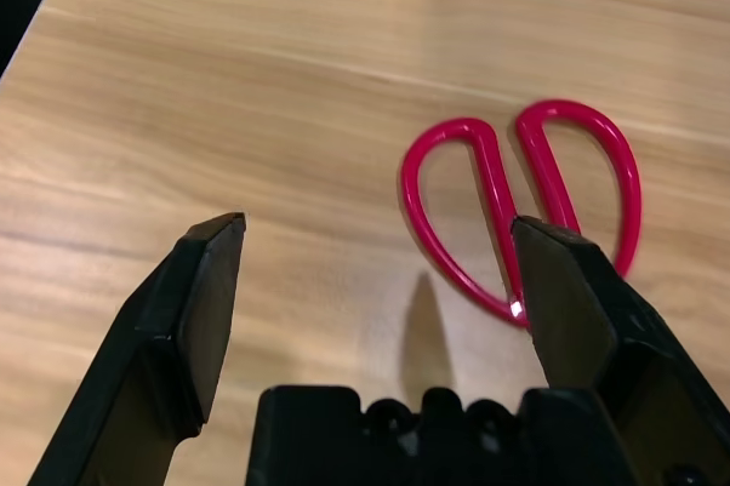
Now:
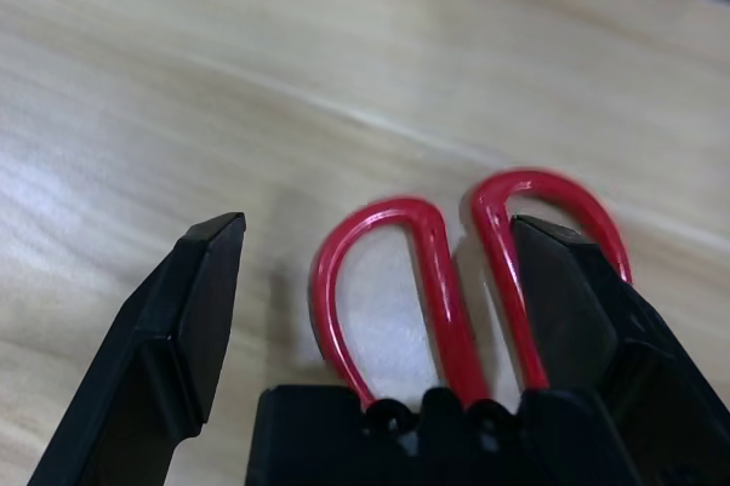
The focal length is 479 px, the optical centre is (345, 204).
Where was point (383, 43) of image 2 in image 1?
[394, 19]
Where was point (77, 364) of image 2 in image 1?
hidden
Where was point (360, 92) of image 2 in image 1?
[383, 56]
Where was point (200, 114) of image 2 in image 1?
[269, 86]
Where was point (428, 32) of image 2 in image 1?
[426, 6]
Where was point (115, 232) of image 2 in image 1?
[224, 174]
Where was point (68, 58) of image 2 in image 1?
[166, 61]
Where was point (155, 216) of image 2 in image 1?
[250, 160]
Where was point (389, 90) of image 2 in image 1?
[404, 51]
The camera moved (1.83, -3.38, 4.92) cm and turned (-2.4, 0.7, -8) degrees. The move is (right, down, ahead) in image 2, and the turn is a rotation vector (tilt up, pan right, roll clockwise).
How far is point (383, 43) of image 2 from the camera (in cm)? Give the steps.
Same point in image 1: (394, 19)
Lens distortion: small
With the camera's turn undone = (394, 19) rotated by (2.4, -0.7, 8) degrees = (416, 4)
Shift in y = 4 - 43 = -39 px
Pixels from centre = 4 - 204 = -200 px
Depth = (focal length * move down - pixels from centre * move ahead) / shift = (479 * (-3.38) - (-200) * 4.92) / (-39) = (-1619.02 - (-984)) / (-39) = -635.02 / (-39) = 16.3 cm
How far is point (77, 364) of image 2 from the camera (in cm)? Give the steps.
Same point in image 1: hidden, so can't triangulate
Depth by eye ~ 12.3 cm
